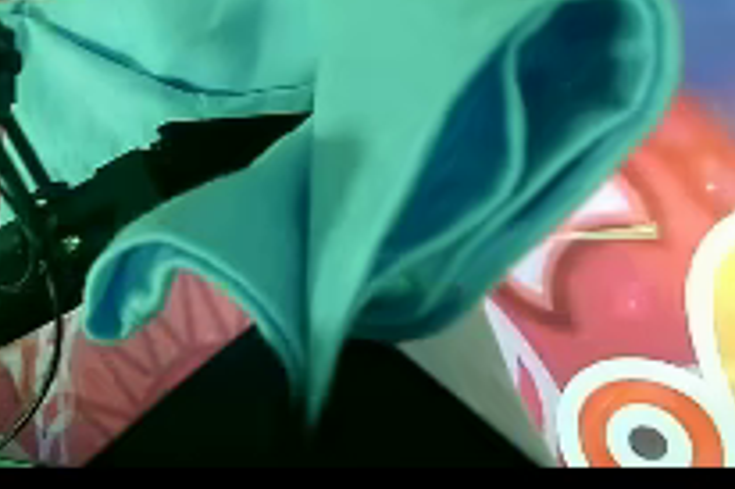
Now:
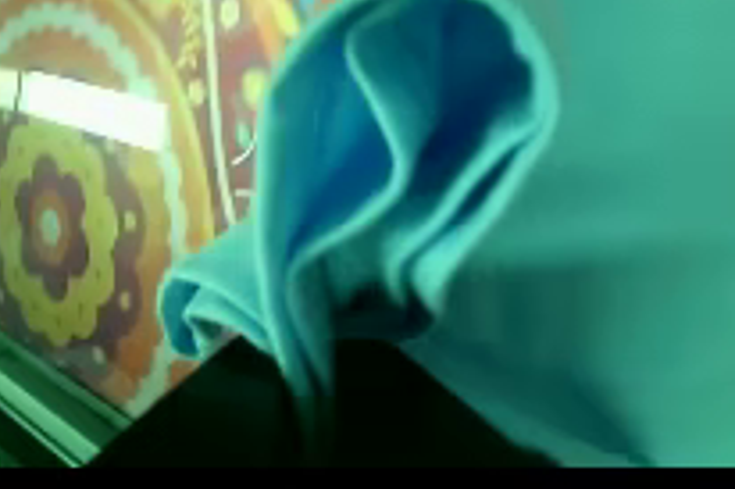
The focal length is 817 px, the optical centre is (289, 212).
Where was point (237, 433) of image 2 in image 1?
on the gripper
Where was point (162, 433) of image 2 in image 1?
on the gripper
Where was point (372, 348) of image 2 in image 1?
on the gripper
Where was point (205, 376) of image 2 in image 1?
on the gripper
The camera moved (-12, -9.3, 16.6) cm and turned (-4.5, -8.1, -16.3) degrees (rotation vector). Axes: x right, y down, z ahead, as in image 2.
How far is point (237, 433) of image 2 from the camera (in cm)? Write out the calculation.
Same point in image 1: it moves with the camera, so can't triangulate
Depth ~ 10.6 cm
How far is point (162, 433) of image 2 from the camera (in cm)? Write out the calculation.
Same point in image 1: it moves with the camera, so can't triangulate
Depth ~ 10.6 cm
